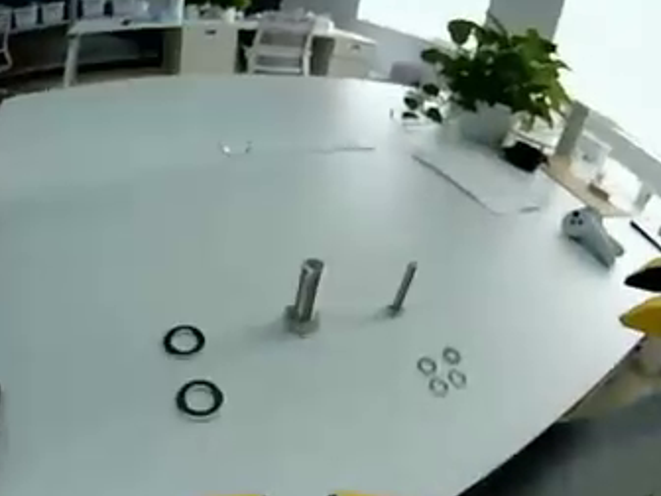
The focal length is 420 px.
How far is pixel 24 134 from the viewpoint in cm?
63.8

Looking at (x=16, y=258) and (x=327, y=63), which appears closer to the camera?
(x=16, y=258)

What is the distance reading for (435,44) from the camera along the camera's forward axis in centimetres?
351.5

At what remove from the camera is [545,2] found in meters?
2.215

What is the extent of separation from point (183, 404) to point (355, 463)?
13.6cm

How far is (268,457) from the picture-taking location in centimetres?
26.4

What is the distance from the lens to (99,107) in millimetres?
795

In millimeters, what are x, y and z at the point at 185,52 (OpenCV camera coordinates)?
(-1015, -1485, 2720)

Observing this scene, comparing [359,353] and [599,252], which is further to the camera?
[599,252]

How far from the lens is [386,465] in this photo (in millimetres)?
277

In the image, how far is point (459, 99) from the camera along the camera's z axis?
975 millimetres

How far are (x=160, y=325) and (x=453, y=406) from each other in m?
0.269

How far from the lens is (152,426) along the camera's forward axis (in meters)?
0.261

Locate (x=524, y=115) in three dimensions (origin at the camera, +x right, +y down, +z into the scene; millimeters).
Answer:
(536, -381, 1031)

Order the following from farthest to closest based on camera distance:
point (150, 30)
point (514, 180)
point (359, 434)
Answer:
point (150, 30), point (514, 180), point (359, 434)

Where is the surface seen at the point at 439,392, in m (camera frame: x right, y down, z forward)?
(0.099, 0.125, 0.346)

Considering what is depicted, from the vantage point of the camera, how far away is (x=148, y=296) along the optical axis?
1.205 feet

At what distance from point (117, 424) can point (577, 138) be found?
1.415 metres

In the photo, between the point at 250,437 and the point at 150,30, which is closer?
the point at 250,437

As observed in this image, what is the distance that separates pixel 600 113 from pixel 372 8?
2926mm

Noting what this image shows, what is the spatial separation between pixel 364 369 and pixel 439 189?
45.2cm

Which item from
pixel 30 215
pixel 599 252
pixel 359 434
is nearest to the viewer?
pixel 359 434

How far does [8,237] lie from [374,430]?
1.512 ft
